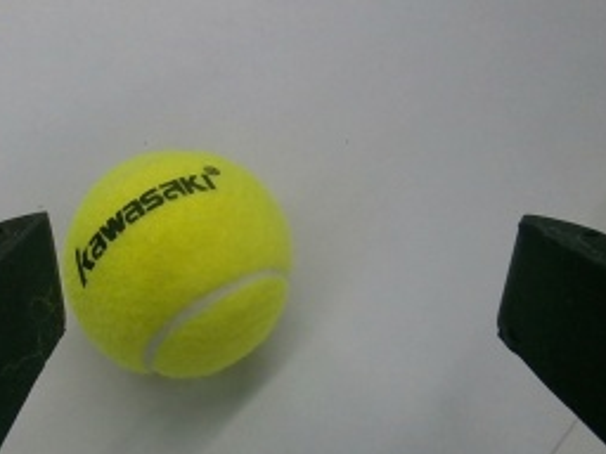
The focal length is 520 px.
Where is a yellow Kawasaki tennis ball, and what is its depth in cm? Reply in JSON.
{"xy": [176, 254], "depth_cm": 12.4}
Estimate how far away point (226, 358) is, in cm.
14.2
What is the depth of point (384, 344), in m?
0.184
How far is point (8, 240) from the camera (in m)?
0.083
